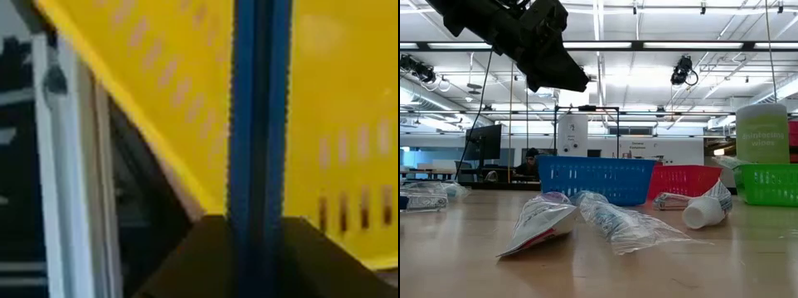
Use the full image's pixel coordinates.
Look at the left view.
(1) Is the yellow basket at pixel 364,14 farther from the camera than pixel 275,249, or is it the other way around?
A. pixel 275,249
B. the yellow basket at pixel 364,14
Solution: B.
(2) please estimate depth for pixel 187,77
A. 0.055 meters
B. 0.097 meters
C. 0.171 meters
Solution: C.
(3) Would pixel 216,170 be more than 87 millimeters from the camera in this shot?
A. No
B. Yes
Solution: B.
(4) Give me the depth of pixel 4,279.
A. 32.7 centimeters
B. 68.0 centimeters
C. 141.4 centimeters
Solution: A.
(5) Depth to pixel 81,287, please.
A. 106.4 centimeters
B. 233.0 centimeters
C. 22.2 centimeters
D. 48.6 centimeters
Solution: C.
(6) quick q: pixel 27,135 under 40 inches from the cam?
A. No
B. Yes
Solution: B.
